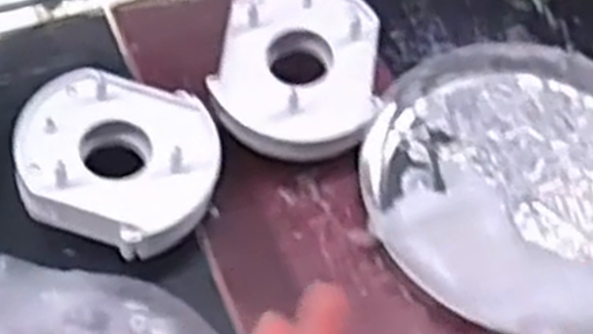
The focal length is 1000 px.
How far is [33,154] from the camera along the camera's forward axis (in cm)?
35.0

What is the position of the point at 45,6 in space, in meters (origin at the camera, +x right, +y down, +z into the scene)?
(-0.110, -0.071, 0.434)

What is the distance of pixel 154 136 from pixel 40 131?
41mm

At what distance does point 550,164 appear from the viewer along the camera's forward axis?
0.406 meters

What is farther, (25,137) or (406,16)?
(406,16)

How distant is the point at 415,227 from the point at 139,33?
0.499 feet

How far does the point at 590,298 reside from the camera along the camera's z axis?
0.361 metres

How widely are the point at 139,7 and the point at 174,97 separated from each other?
0.081 meters

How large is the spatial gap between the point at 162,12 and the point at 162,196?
0.374 feet

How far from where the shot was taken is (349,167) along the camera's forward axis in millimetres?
394

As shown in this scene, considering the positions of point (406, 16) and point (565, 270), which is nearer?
point (565, 270)

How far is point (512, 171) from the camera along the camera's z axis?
15.86 inches

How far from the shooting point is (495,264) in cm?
35.7

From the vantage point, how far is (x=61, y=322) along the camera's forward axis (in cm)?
31.6

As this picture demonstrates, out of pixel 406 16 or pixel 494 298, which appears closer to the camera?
pixel 494 298

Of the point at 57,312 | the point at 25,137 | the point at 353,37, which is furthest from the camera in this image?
the point at 353,37

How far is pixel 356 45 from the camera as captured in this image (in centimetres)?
39.0

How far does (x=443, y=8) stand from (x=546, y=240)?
4.79 inches

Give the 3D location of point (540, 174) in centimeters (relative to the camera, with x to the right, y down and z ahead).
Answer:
(9.7, 0.3, 40.3)

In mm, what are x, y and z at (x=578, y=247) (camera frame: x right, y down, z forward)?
(107, 30, 384)

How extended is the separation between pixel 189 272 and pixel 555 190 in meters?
0.147

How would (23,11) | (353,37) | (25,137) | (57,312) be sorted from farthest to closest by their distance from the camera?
1. (23,11)
2. (353,37)
3. (25,137)
4. (57,312)

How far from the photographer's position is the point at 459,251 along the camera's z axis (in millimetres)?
356
